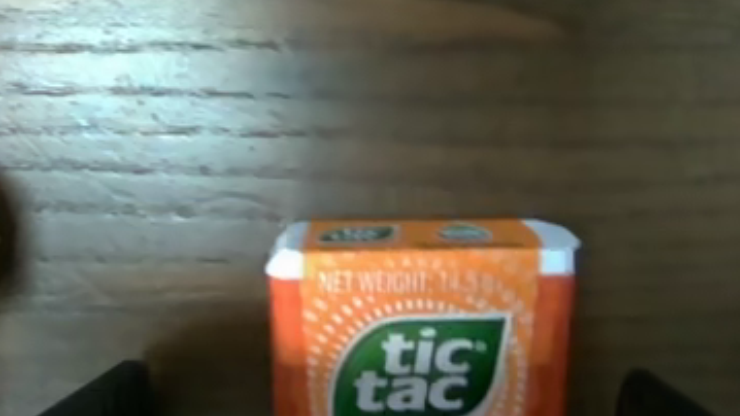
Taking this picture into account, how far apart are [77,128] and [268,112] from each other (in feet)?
0.089

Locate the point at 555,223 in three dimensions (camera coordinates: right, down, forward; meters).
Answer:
(0.028, 0.002, 0.101)

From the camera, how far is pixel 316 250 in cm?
8.5

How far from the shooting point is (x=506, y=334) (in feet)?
0.286

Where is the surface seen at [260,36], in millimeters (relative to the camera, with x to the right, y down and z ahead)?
(-15, -24, 92)

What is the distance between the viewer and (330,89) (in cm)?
9.4

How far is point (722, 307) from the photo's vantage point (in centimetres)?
10.6

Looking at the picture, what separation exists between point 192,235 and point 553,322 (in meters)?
0.052

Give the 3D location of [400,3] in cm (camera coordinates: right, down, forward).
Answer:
(0.4, -2.9, 9.2)

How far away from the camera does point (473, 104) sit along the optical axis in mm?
96

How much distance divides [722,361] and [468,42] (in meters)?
0.066

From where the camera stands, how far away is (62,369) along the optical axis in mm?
102

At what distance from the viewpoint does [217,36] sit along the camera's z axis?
9.1 cm

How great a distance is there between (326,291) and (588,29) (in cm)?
5.3

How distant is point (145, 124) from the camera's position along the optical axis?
9.4cm

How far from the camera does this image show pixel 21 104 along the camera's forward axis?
0.302 ft
